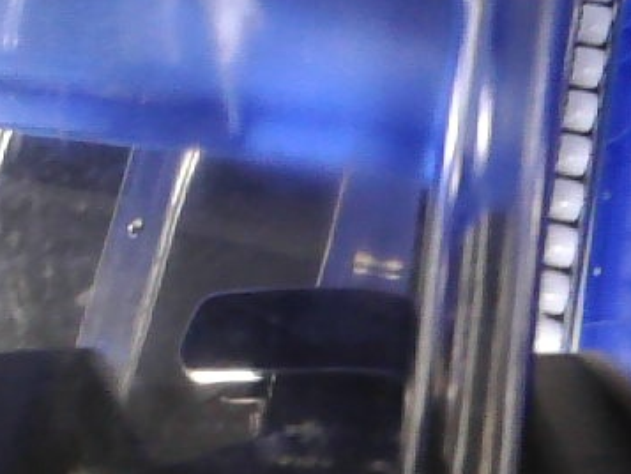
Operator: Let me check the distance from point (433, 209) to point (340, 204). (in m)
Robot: 0.040 meters
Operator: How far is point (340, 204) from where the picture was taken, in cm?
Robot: 24.3 centimeters
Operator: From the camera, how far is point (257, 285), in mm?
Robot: 251 millimeters
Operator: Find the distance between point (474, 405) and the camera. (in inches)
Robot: 4.1 inches
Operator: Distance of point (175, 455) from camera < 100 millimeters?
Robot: no
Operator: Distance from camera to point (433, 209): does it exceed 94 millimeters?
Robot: yes
